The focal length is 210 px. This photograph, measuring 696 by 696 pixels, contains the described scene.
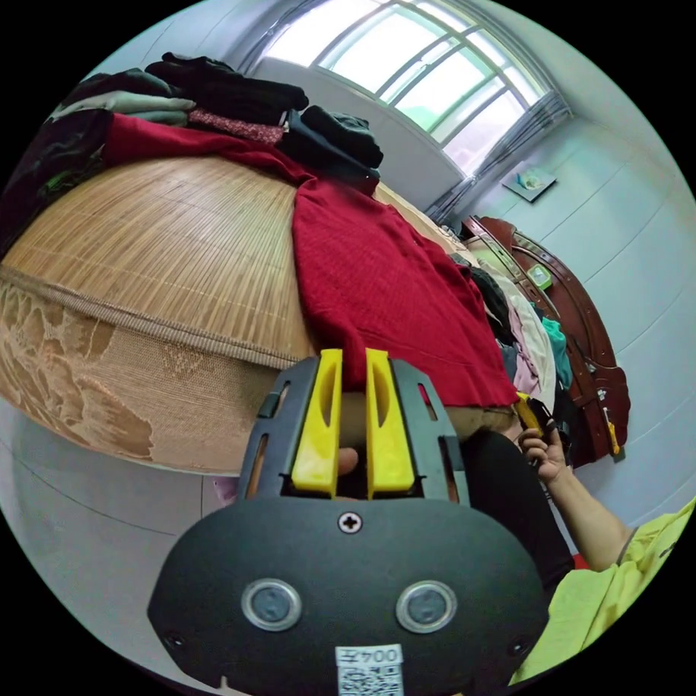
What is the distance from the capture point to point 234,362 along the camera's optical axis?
16.4 centimetres

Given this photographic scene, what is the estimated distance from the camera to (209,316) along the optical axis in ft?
0.569

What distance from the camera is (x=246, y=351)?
0.572ft

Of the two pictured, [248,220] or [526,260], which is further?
[526,260]

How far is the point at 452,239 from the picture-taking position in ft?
6.815

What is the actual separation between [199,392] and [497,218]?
3.440 m

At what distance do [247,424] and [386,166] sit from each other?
10.792 ft

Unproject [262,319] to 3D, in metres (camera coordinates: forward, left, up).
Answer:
(0.206, 0.087, 0.029)

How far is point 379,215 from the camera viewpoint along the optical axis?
0.639 meters

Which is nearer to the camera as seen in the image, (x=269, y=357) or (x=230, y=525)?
(x=230, y=525)

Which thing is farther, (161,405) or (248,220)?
(248,220)

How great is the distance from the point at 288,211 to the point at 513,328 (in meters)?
1.076

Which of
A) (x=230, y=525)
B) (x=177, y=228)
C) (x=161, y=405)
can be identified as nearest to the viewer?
(x=230, y=525)

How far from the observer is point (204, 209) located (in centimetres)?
24.3

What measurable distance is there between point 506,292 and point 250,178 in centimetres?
132.3

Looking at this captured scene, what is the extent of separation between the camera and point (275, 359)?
7.33 inches

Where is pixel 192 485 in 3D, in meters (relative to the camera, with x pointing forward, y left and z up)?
(0.505, 0.521, -0.452)

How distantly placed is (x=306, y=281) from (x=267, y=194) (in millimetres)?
294

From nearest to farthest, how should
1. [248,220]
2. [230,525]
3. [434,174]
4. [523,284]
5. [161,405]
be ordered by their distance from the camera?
[230,525] → [161,405] → [248,220] → [523,284] → [434,174]

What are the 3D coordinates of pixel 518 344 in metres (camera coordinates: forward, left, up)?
(0.812, -0.798, 0.022)

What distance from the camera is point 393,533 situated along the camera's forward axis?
42mm

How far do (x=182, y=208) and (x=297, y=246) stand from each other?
0.194 meters

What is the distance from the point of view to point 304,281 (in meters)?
0.261
